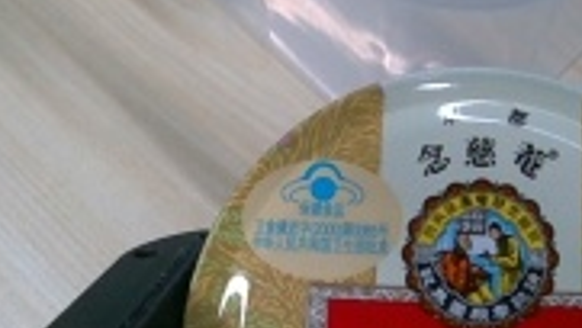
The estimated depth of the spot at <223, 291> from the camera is 2.9 in.
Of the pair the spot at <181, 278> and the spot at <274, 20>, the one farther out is the spot at <274, 20>.
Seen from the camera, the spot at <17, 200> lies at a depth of 8.6 in.
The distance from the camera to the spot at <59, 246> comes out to 8.3 in.
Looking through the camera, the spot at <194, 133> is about 8.6 in away.
